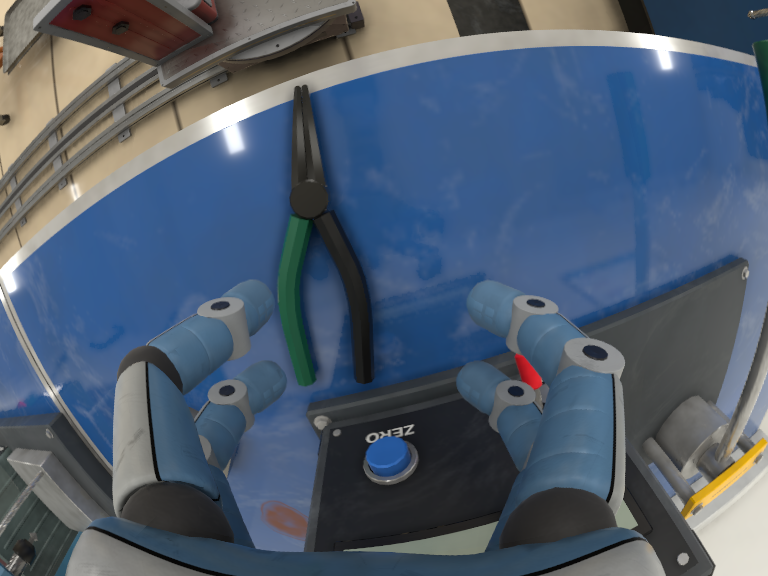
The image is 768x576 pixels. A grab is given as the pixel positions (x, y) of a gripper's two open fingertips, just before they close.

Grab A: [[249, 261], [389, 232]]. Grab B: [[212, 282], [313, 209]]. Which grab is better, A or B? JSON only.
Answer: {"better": "A", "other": "finger_hits_object"}

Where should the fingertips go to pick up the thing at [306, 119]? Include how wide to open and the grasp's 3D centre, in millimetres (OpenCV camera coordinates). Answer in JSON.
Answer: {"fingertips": [[264, 289], [372, 251]], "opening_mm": 72, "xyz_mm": [-41, -10, 199]}

